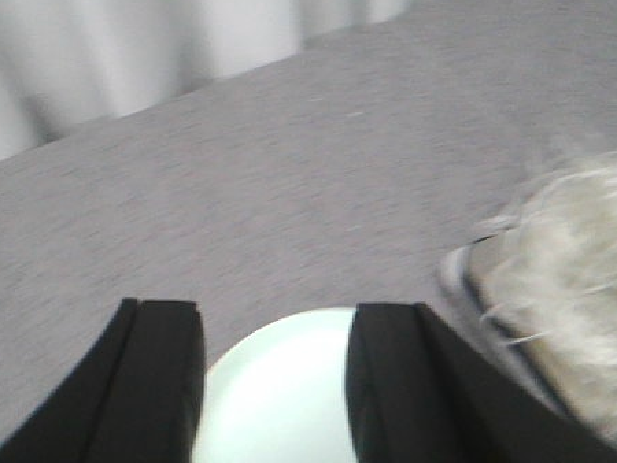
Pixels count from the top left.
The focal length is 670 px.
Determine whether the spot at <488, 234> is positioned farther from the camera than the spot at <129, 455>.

yep

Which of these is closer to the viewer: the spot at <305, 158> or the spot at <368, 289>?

the spot at <368, 289>

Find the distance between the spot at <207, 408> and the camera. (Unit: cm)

39.0 centimetres

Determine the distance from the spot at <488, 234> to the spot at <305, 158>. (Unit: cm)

15.2 centimetres

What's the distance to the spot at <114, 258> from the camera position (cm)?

47.7 centimetres

